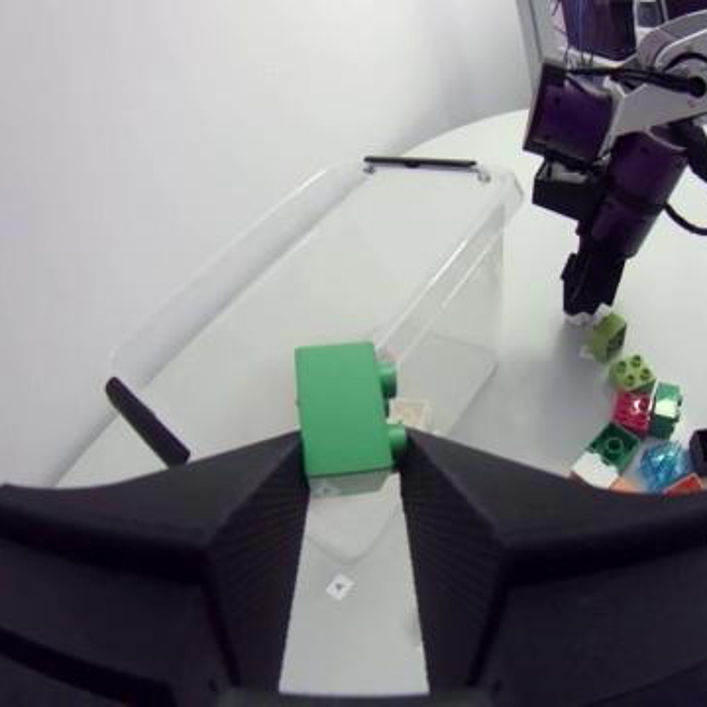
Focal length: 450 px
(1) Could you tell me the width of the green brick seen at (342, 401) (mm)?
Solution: 21 mm
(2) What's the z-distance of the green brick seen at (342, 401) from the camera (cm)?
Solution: 10.3 cm
